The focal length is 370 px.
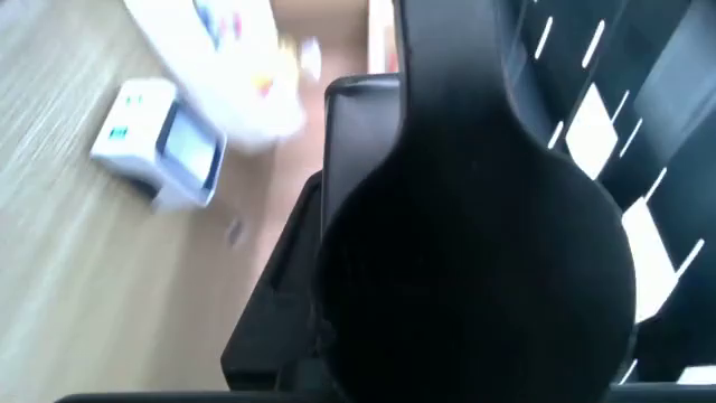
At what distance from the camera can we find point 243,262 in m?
0.686

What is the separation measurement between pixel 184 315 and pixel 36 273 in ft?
0.752

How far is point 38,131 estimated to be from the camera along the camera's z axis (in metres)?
0.311

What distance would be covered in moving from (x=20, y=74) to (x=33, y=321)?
20.4 cm

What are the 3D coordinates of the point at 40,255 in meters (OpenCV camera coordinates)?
(-0.269, 0.048, 0.308)

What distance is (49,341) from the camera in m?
0.313

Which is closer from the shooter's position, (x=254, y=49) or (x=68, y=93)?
(x=68, y=93)

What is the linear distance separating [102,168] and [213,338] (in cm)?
33.2

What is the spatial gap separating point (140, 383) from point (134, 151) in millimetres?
266

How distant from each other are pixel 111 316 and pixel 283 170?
47.8 centimetres

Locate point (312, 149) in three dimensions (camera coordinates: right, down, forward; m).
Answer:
(-0.101, -0.114, 0.837)

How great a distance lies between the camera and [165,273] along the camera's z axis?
0.469 metres

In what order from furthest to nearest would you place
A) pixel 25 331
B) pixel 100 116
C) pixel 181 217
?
pixel 181 217 > pixel 100 116 > pixel 25 331

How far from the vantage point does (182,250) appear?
510 millimetres

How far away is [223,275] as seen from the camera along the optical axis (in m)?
0.627

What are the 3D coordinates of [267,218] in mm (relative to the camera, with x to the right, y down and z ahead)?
(-179, 39, 737)

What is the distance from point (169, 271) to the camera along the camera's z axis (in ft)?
1.575

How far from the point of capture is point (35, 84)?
311mm

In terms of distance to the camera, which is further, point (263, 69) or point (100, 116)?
point (263, 69)

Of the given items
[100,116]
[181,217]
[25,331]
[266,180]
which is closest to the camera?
[25,331]

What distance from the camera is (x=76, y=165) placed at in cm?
34.6

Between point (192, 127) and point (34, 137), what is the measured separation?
150mm
